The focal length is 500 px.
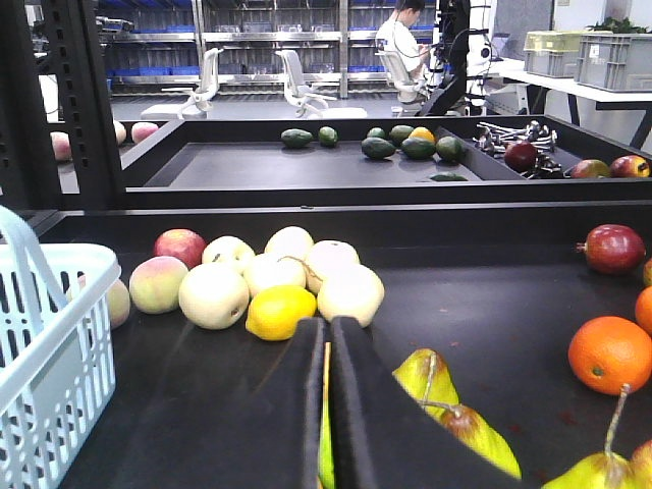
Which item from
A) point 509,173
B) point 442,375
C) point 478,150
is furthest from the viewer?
point 478,150

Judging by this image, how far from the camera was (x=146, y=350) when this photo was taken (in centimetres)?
60.6

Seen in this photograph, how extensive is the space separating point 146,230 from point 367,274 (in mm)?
422

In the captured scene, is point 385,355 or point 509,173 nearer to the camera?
point 385,355

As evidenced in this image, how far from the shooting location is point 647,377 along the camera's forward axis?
497 millimetres

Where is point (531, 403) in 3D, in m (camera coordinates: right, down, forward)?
(0.211, 0.178, 0.514)

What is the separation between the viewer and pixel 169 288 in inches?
26.17

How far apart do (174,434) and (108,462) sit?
0.059m

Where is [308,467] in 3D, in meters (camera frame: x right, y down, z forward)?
(-0.002, 0.029, 0.063)

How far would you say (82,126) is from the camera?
817 mm

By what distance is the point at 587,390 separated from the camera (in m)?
0.531

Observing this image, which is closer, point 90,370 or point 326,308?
point 90,370

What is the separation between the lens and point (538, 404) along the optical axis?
1.682ft

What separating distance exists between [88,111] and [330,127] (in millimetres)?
911

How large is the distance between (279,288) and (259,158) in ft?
2.853

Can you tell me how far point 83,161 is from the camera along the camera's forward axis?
840 mm

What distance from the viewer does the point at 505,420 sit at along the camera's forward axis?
494 mm

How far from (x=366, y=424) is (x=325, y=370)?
3.0 cm

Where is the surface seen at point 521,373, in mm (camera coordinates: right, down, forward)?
(219, 160, 558)

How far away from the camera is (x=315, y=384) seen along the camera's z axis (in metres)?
0.086

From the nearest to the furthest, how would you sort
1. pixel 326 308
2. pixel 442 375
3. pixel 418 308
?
1. pixel 442 375
2. pixel 326 308
3. pixel 418 308

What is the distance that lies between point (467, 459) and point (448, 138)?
1.383 m

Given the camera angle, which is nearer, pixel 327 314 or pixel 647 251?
pixel 327 314
